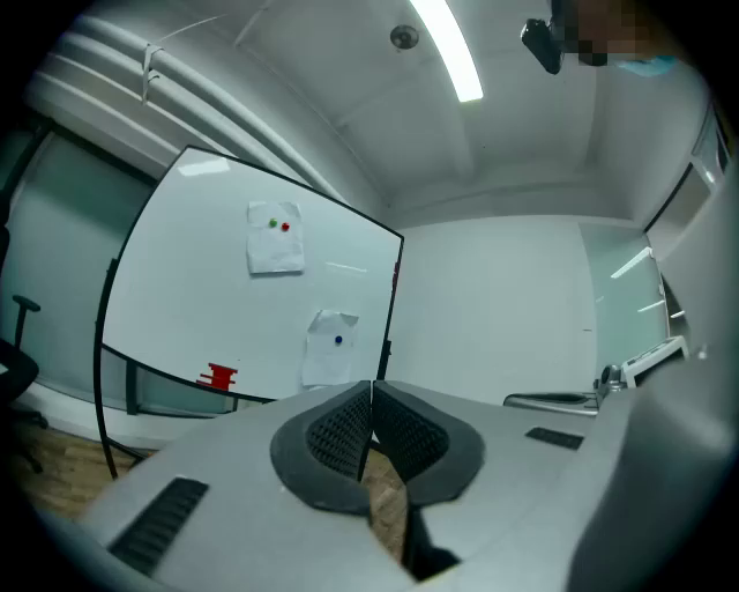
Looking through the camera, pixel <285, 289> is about 24.4 inches away.
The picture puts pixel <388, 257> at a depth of 34.9 inches.
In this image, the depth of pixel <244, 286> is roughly 21.4 inches.
